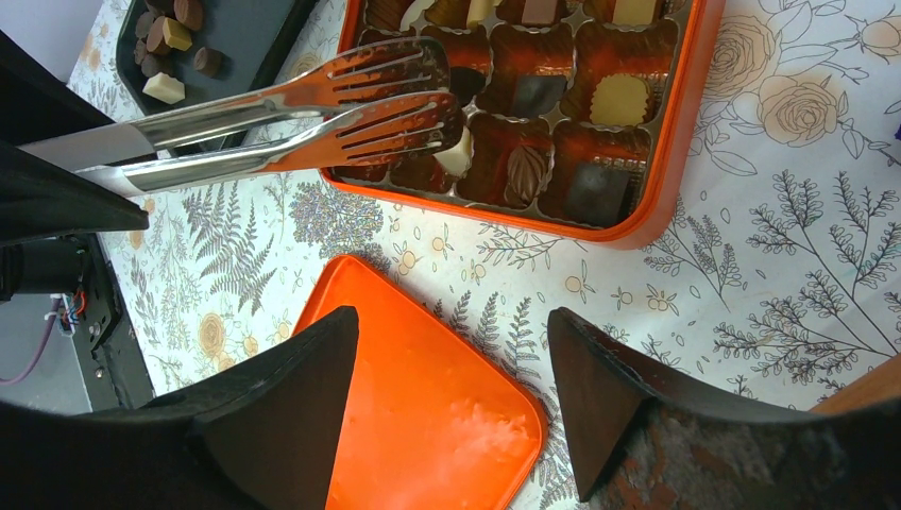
If this photo were mirrored left to right, would the part of the orange box at 658,162 end up on the left half?
Answer:
yes
If a hand at the photo's centre reaches for the black tray at 252,29, does it go left or right?
Answer:
left
